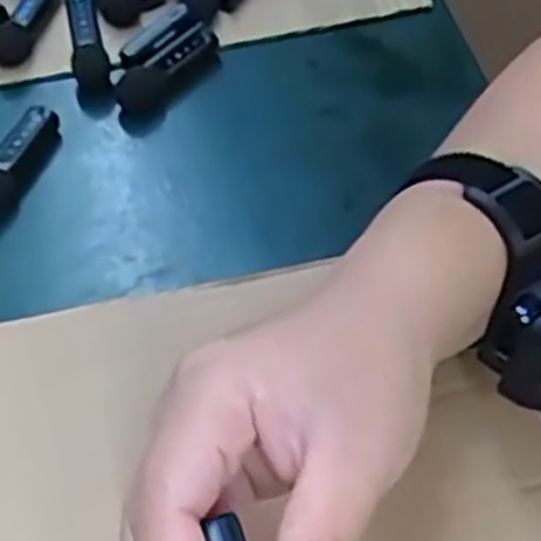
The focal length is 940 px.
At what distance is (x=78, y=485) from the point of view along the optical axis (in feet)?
1.197

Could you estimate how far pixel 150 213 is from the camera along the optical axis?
432mm

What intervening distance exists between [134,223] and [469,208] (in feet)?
0.534

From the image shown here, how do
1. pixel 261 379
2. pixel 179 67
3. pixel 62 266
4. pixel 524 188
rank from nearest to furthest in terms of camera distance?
pixel 261 379, pixel 524 188, pixel 62 266, pixel 179 67

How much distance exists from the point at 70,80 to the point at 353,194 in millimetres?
158

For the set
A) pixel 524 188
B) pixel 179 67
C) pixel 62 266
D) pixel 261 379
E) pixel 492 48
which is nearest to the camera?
pixel 261 379

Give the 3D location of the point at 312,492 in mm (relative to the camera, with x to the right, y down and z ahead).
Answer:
(11, 59, 251)

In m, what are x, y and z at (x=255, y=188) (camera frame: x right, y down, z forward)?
(-0.007, -0.039, 0.448)

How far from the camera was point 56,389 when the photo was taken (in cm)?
38.1

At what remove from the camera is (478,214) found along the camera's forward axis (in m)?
0.334

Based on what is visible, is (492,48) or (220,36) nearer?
(220,36)

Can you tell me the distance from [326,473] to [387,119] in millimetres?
259

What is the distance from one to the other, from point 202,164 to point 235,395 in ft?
0.723

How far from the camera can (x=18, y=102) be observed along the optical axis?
47.4cm

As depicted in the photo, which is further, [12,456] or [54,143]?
[54,143]

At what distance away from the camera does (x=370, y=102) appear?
0.479m

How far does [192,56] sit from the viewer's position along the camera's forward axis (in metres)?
0.474

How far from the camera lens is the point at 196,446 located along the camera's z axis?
244 millimetres

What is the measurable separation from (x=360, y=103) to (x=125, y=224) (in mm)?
140

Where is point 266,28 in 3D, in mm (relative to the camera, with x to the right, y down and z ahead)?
(-2, -131, 500)

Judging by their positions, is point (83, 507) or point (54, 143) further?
point (54, 143)

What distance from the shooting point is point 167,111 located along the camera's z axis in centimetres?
47.2
